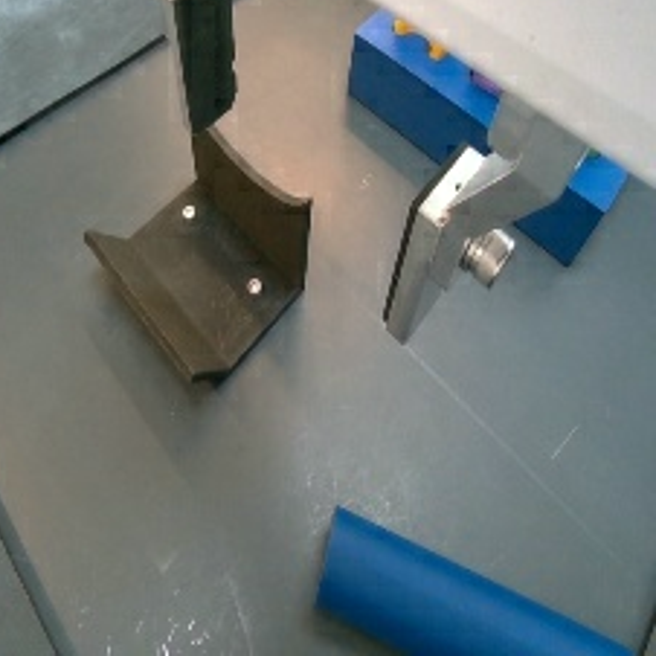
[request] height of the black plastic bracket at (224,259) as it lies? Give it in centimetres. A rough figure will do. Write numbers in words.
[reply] Six centimetres.
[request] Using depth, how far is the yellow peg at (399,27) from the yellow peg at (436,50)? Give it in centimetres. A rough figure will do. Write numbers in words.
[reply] Four centimetres.
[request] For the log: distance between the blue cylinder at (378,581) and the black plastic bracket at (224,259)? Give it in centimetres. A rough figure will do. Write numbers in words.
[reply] Twenty centimetres.
